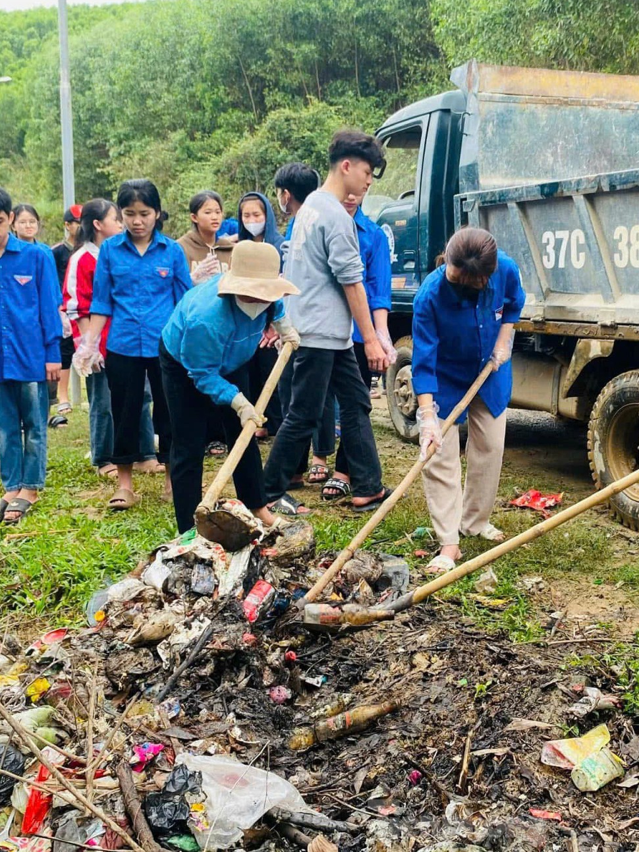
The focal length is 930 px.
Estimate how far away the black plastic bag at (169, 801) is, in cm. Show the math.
Opposite edges: (184, 764), (156, 835)
Actual span ≈ 20.3 cm
Span in pixels = sqrt((184 - 156)^2 + (835 - 764)^2) = 76 px
Depth = focal length * actual span / span in pixels = 930 * 20.3 / 76 = 248.4 cm
